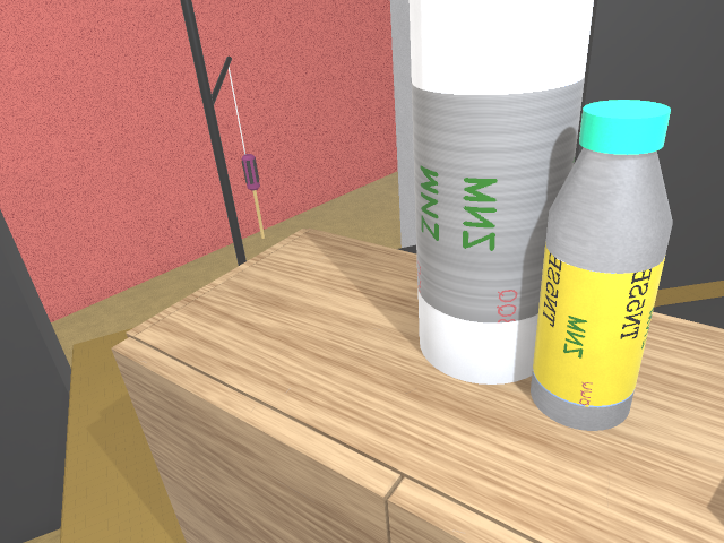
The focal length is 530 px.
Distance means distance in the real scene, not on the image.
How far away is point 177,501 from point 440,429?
25.1 cm

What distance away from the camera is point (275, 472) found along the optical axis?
281mm

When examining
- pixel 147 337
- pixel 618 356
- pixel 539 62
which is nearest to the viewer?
pixel 539 62

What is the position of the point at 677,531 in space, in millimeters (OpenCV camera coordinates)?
(121, 100, 205)

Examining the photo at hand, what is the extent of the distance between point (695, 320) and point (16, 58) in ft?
8.01

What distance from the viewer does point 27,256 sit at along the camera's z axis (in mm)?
2327

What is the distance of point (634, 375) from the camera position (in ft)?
0.79

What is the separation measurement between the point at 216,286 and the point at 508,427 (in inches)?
9.33

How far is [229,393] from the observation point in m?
0.29

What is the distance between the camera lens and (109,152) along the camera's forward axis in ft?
8.01

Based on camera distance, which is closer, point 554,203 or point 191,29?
point 554,203

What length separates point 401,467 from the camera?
24.1 centimetres

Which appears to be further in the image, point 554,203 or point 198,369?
point 198,369

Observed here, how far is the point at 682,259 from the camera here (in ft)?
1.94

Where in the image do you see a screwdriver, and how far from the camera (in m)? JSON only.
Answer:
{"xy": [252, 182], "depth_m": 0.675}

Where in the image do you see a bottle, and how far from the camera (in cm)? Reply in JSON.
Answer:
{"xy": [602, 267], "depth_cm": 20.9}

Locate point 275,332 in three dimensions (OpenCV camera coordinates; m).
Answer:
(-0.055, 0.039, 0.341)

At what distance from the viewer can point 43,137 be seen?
2.24 meters

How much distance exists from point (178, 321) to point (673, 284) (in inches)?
21.27
